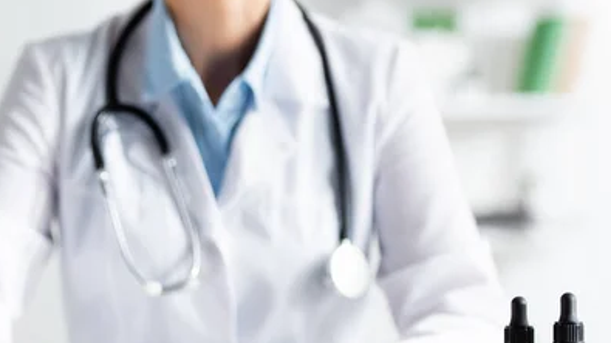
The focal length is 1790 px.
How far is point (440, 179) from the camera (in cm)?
144.8
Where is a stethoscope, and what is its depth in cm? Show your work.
Position in the image: (344, 255)
Edge pixels: (96, 113), (372, 271)
Size in the image = sqrt((372 - 96)^2 + (271 - 113)^2) = 318 px
Physical size ≈ 25.8 cm
Depth = focal length * physical size / size in the image = 1790 * 25.8 / 318 = 145.2 cm
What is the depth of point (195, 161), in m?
1.490
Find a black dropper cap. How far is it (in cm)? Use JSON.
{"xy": [568, 328], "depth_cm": 114.4}
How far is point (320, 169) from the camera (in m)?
1.499
